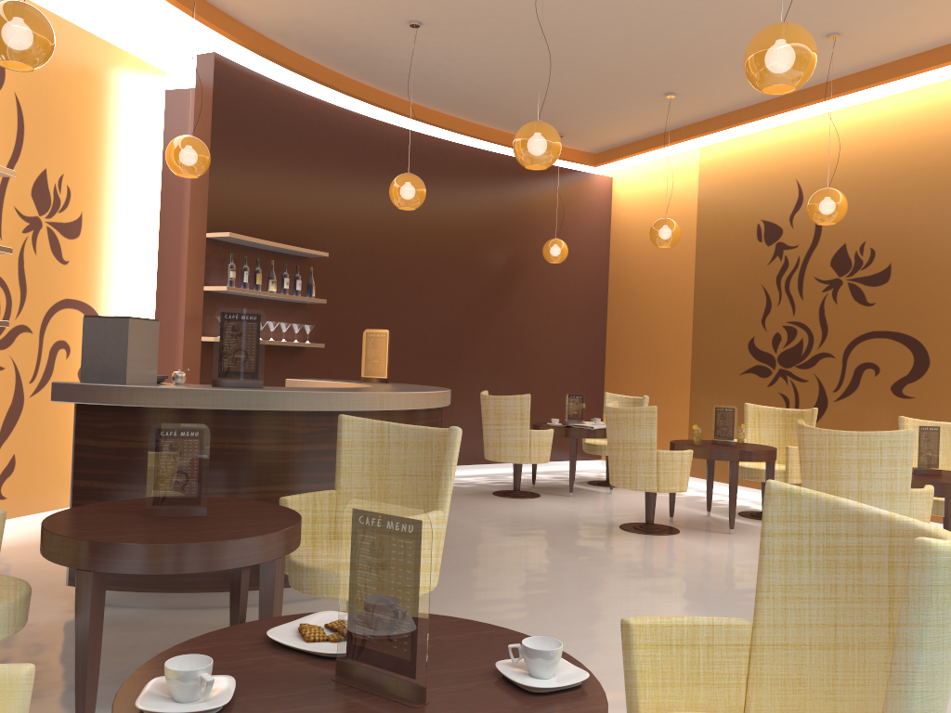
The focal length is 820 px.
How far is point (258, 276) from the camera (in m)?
7.225
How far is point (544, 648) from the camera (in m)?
1.530
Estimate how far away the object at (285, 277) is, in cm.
756.1
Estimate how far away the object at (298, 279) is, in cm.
769.6
